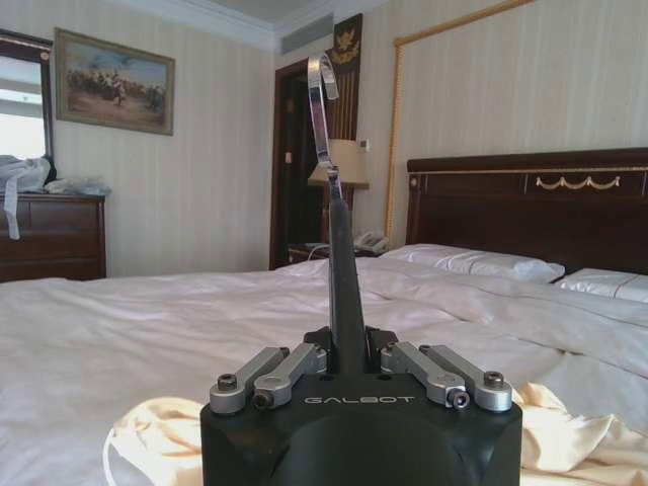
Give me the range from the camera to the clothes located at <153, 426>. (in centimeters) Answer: 37.7
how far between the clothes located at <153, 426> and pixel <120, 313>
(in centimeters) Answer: 75.7
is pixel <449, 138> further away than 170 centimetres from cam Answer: Yep.
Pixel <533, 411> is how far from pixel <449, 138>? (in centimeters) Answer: 215.8
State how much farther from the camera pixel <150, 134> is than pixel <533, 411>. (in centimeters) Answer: 274.0
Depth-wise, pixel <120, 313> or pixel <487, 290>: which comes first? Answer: pixel <120, 313>
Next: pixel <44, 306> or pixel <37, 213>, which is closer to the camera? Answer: pixel <44, 306>
